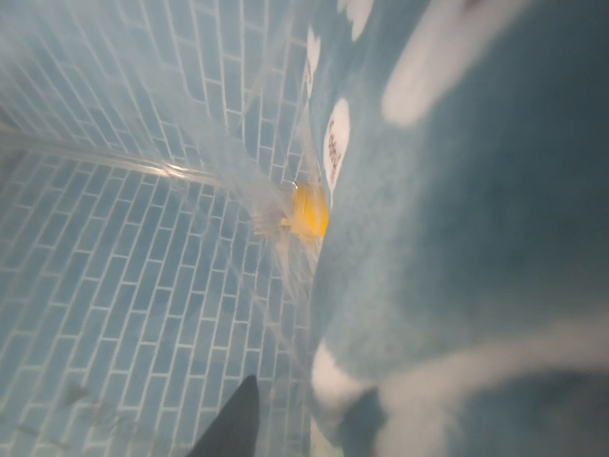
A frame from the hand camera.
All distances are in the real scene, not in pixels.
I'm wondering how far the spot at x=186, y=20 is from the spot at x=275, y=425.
Somewhere around 31.4 inches.
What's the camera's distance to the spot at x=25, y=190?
Depth: 27.2 inches.
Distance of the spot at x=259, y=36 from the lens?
18.7 inches.
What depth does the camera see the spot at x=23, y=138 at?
28.5 inches.
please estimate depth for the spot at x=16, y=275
Roughly 24.2 inches.
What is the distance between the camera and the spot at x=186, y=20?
The depth is 18.3 inches.
